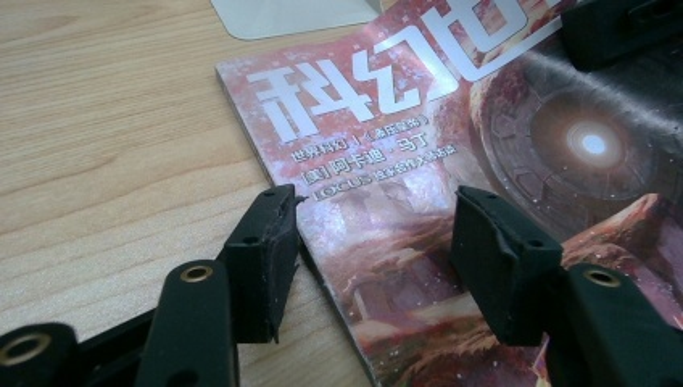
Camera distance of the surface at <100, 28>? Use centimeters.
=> 16.0
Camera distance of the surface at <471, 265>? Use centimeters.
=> 8.3
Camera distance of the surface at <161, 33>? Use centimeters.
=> 16.4
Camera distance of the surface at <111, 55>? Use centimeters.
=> 15.0
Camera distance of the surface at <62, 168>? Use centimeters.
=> 11.5
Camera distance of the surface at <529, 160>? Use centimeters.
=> 13.4
